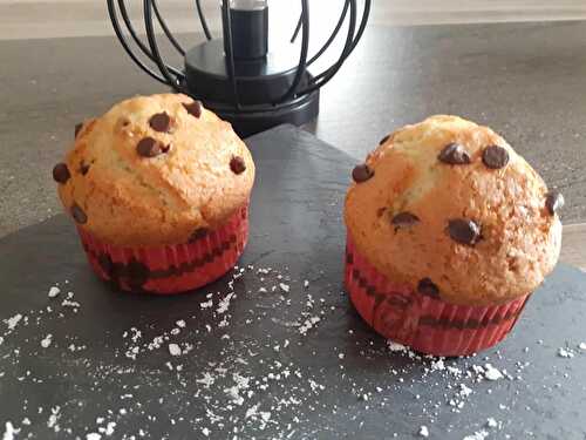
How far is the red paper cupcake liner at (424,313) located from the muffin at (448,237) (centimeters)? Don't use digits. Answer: three centimetres
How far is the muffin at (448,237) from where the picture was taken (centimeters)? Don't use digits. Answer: thirty-two centimetres
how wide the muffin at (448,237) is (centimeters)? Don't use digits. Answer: seven centimetres
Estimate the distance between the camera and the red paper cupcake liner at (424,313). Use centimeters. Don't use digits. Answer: thirty-four centimetres
